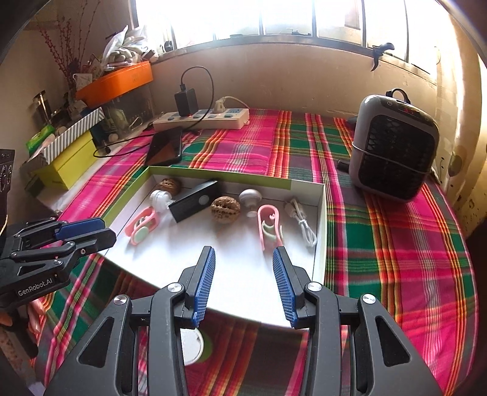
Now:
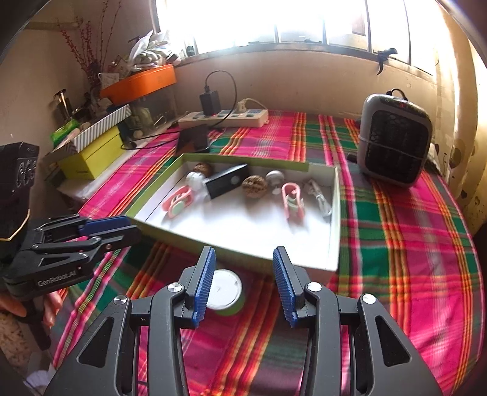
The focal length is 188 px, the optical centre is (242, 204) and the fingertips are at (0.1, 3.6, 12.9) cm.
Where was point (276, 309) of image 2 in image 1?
[248, 356]
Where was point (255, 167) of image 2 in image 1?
[228, 183]
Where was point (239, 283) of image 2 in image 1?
[201, 340]
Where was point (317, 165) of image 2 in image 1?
[301, 181]
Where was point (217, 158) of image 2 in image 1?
[185, 172]
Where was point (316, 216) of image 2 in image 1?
[298, 246]
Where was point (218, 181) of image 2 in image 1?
[184, 202]
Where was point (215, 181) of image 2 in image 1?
[180, 203]
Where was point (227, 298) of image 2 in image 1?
[191, 354]
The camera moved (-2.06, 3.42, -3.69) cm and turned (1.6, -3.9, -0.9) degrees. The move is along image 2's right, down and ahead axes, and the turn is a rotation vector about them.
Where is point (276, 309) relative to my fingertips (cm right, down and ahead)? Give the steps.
In image 1: (248, 356)
Lens distortion: too large to triangulate
Depth by eye ≈ 14.6 cm
Right of the camera ≈ 3.1 cm
Down from the camera ≈ 9.3 cm
From the fingertips = (right, down, depth) − fingertips = (3.1, 9.3, 14.6) − (0.1, 3.6, 12.9) = (3.0, 5.7, 1.7) cm
If I closed now, would that point be between the fingertips? no
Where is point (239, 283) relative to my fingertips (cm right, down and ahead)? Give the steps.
In image 1: (201, 340)
Lens distortion: too large to triangulate
Depth by eye ≈ 14.0 cm
Right of the camera ≈ -0.2 cm
Down from the camera ≈ 6.3 cm
From the fingertips = (right, down, depth) − fingertips = (-0.2, 6.3, 14.0) − (0.1, 3.6, 12.9) = (-0.3, 2.7, 1.1) cm
If I closed now, would that point be between the fingertips? no
